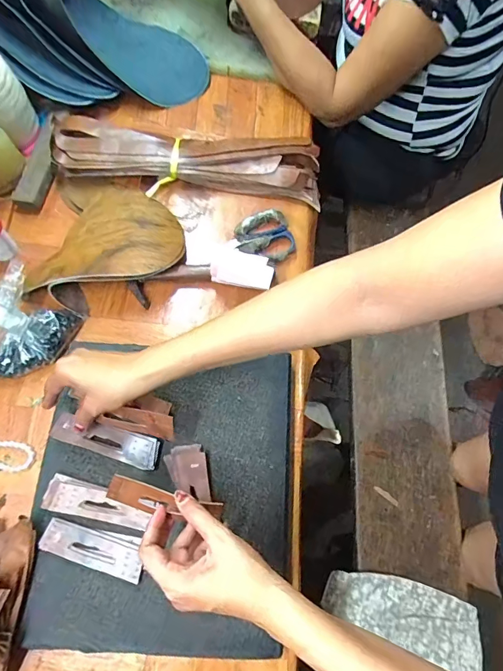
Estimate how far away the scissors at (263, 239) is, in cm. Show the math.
Opposite edges: (234, 236), (293, 236)
Real span across the view: about 8.9 cm
Span in pixels = 293 - 234 = 59 px
Focal length: about 410 px
Distance = focal length * real span / span in pixels = 410 * 8.9 / 59 = 61.8 cm
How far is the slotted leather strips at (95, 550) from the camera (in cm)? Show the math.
Opposite edges: (45, 529), (141, 564)
Real span across the view: about 11.2 cm
Span in pixels = sqrt((141 - 45)^2 + (564 - 529)^2) = 102 px
Distance = focal length * real span / span in pixels = 410 * 11.2 / 102 = 45.0 cm
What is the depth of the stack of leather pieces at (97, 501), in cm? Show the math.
Opposite edges: (46, 490), (149, 520)
Real span across the view: about 12.1 cm
Span in pixels = sqrt((149 - 46)^2 + (520 - 490)^2) = 107 px
Distance = focal length * real span / span in pixels = 410 * 12.1 / 107 = 46.4 cm
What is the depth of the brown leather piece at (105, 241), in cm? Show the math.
Opposite edges: (32, 269), (185, 256)
Real span across the view: about 21.8 cm
Span in pixels = sqrt((185 - 32)^2 + (269 - 256)^2) = 154 px
Distance = focal length * real span / span in pixels = 410 * 21.8 / 154 = 58.0 cm
